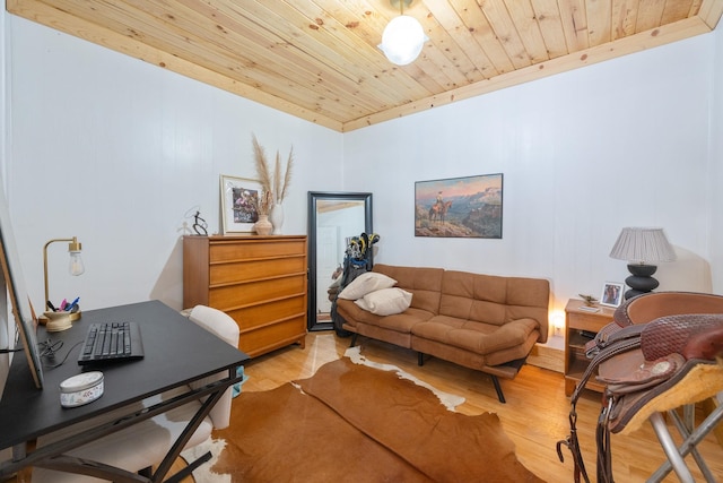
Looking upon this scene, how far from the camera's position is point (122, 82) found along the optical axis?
2279mm

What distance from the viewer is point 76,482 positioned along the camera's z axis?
2.95 feet

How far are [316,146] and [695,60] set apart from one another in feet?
11.3

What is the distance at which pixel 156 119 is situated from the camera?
247 centimetres

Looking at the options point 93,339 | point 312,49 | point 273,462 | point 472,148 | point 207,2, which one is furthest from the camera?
point 472,148

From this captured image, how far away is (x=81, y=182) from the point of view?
212 cm

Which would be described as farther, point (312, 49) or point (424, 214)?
point (424, 214)

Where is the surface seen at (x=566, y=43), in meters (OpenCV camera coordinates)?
(1.63, -1.57, 2.32)

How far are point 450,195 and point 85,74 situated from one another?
322cm

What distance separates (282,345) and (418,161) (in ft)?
8.21

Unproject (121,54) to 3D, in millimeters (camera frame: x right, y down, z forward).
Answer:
(-1875, -1456, 2273)

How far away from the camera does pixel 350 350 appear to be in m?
3.00

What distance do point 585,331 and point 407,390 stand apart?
58.3 inches

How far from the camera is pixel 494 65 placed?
104 inches

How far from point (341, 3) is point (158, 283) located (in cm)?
258

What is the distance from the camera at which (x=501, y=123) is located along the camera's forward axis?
9.34 ft

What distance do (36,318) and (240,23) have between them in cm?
221

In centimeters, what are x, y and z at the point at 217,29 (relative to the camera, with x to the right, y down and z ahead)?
(-108, -158, 218)

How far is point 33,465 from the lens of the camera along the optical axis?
0.74 metres

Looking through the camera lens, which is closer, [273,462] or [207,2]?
[273,462]

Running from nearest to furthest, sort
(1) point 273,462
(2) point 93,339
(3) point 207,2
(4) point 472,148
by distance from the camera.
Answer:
(2) point 93,339
(1) point 273,462
(3) point 207,2
(4) point 472,148

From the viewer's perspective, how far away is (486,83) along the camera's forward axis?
2898 millimetres

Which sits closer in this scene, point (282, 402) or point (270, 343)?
point (282, 402)
